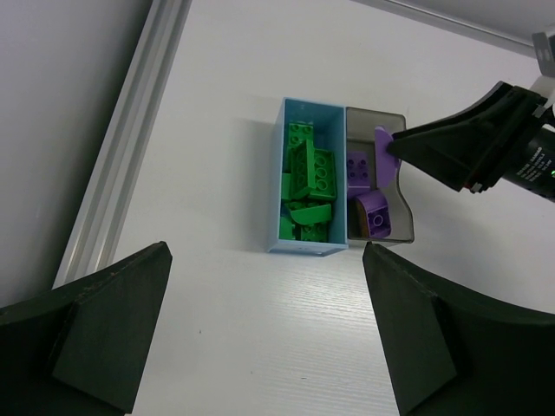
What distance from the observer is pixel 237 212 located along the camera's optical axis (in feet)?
1.34

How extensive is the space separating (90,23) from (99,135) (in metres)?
0.15

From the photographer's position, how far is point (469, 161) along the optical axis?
31.8cm

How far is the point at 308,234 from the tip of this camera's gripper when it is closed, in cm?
24.6

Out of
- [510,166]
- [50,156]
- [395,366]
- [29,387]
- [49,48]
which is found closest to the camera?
[29,387]

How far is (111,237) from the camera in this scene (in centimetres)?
37.9

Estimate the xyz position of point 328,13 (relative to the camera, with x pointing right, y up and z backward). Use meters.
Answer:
(0.073, 0.301, -0.520)

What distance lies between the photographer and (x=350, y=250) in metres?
0.42

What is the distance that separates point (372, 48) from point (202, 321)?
0.46 m

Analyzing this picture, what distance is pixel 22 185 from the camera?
13.76 inches

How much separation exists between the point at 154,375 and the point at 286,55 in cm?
43.5

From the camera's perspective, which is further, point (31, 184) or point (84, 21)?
point (84, 21)

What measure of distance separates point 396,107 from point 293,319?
13.17 inches

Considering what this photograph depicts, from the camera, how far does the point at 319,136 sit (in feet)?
1.46

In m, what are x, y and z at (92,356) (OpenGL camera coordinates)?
(-0.050, -0.039, -0.089)

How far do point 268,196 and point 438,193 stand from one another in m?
0.24

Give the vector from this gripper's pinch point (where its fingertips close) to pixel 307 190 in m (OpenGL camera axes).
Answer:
(0.035, 0.038, -0.217)

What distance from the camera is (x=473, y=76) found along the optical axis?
54.5 centimetres

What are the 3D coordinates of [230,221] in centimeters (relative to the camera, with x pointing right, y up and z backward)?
(-6.0, -1.5, -40.4)

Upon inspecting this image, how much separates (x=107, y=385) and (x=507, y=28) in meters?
0.78

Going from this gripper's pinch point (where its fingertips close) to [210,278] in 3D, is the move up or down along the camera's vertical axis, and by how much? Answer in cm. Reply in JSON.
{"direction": "down", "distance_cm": 6.0}

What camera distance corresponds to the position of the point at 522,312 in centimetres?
7.2

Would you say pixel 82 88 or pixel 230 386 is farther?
pixel 82 88

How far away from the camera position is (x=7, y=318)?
0.07m

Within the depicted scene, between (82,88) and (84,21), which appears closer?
(84,21)

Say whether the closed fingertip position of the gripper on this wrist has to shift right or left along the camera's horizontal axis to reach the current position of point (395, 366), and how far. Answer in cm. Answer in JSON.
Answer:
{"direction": "right", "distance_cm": 4.4}

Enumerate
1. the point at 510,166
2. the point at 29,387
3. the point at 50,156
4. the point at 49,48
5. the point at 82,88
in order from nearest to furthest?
the point at 29,387
the point at 510,166
the point at 49,48
the point at 50,156
the point at 82,88
